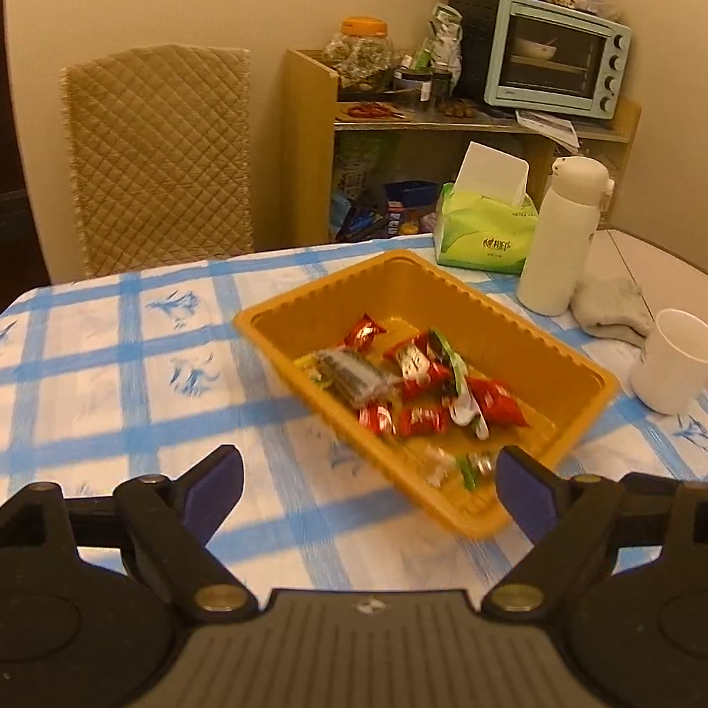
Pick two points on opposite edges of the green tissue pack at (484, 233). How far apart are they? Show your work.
Real size ≈ 9.4 cm
Endpoints: (479, 269), (490, 198)
Size in the image = √((490 - 479)² + (269 - 198)²) = 72 px
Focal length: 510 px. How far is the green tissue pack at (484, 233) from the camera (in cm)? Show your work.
Depth = focal length × real size / size in the image = 510 × 9.4 / 72 = 66.6 cm
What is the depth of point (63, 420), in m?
0.394
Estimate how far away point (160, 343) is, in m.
0.489
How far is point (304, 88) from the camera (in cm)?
108.8
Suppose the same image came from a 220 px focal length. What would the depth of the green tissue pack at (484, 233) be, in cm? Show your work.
Depth = focal length × real size / size in the image = 220 × 9.4 / 72 = 28.7 cm
